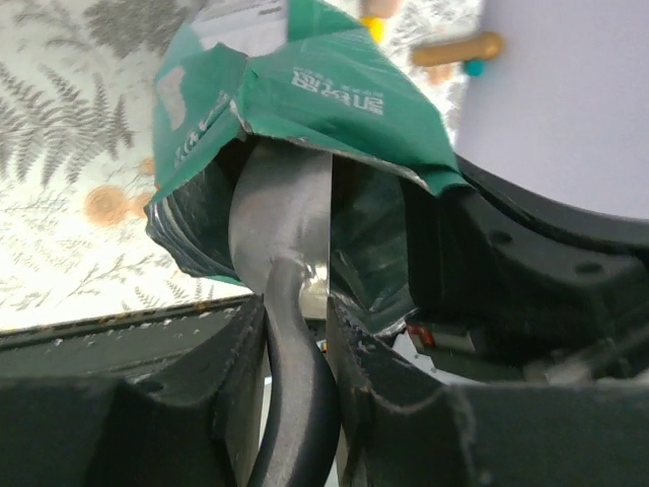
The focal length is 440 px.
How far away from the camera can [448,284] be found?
18.8cm

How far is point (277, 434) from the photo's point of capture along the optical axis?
90 mm

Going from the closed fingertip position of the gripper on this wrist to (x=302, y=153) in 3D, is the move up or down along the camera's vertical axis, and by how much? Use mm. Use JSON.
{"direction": "up", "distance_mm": 53}

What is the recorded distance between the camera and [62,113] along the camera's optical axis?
1.192 feet

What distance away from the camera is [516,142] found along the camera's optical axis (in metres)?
0.812

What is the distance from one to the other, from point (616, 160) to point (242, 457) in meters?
0.808

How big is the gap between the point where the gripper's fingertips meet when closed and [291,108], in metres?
0.070

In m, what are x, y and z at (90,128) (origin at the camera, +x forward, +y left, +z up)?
(0.383, 0.212, 0.104)

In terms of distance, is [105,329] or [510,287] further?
[105,329]

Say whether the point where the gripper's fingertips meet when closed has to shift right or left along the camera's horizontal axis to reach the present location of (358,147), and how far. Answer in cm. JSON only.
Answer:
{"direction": "right", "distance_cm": 2.2}

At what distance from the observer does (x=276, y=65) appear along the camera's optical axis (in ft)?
0.553

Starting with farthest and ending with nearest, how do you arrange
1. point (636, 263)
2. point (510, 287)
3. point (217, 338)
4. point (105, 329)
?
point (105, 329), point (510, 287), point (636, 263), point (217, 338)

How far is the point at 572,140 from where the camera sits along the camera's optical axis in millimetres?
751

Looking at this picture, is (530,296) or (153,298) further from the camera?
(153,298)

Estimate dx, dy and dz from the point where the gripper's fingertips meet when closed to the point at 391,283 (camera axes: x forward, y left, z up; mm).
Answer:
(88, -46, -1)

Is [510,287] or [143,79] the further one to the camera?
[143,79]

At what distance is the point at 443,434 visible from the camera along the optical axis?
0.039m

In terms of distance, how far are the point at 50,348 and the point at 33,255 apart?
9.4 centimetres

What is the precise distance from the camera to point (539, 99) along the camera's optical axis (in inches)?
30.68

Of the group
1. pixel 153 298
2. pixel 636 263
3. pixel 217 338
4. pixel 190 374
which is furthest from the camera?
pixel 153 298

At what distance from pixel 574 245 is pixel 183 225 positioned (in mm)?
149

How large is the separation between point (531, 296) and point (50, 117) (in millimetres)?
390

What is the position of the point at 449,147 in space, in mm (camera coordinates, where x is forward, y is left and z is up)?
(189, -53, 41)

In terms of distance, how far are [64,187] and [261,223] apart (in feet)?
1.009

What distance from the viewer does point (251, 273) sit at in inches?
6.28

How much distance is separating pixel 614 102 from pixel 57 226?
799 mm

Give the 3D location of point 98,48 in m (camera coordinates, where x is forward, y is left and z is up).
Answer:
(0.372, 0.198, 0.172)
